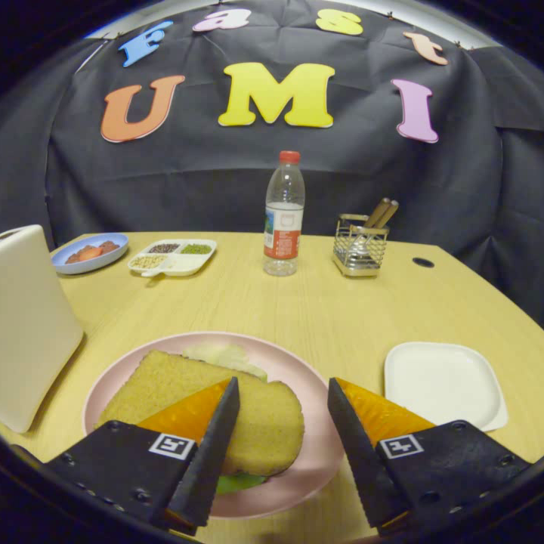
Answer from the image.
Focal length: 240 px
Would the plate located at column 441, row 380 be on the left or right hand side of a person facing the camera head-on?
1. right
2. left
2
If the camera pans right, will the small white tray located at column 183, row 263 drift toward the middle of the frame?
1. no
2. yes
1
